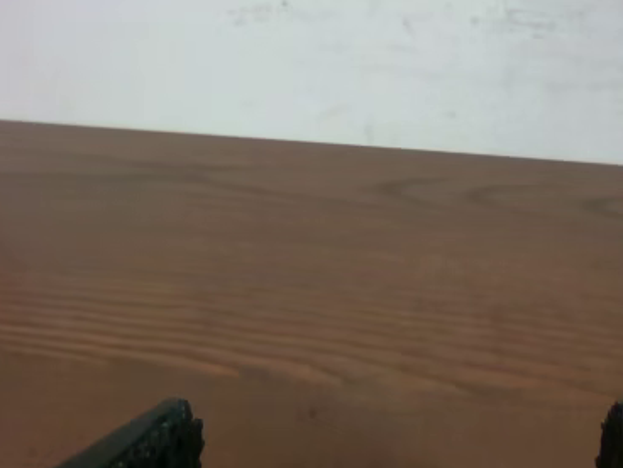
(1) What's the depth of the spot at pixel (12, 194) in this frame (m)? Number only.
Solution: 0.520
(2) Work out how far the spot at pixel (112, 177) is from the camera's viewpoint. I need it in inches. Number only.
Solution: 21.5
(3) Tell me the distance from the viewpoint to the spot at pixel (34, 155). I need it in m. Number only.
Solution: 0.589
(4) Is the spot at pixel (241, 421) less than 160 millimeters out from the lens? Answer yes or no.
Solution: No
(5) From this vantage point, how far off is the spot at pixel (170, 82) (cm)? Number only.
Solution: 60.5
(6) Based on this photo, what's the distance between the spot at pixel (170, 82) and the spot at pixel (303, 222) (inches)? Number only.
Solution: 9.7
